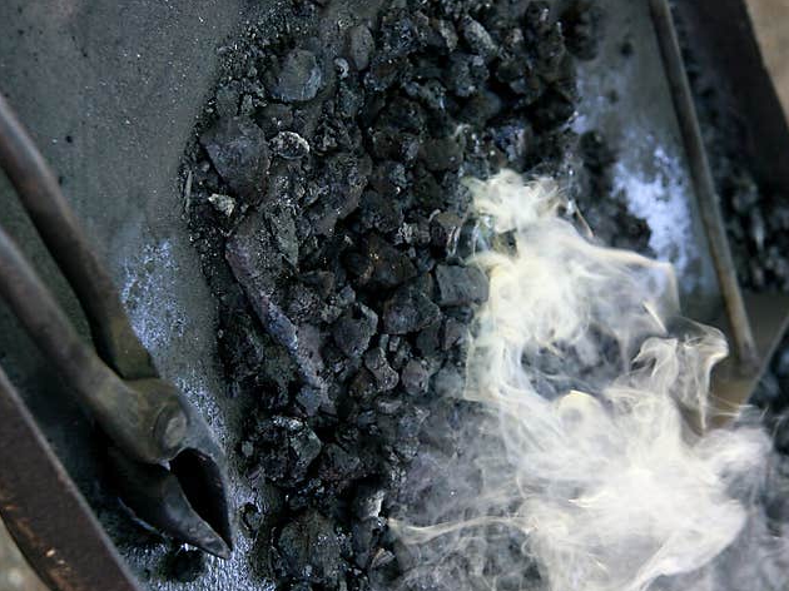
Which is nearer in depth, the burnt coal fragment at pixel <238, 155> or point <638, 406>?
burnt coal fragment at pixel <238, 155>
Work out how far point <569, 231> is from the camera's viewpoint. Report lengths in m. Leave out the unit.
1.52
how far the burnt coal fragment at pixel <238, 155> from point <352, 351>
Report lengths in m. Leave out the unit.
0.16
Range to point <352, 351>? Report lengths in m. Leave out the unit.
1.36
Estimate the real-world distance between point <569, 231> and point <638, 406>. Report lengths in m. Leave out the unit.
0.15
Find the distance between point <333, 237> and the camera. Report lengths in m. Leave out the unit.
1.37
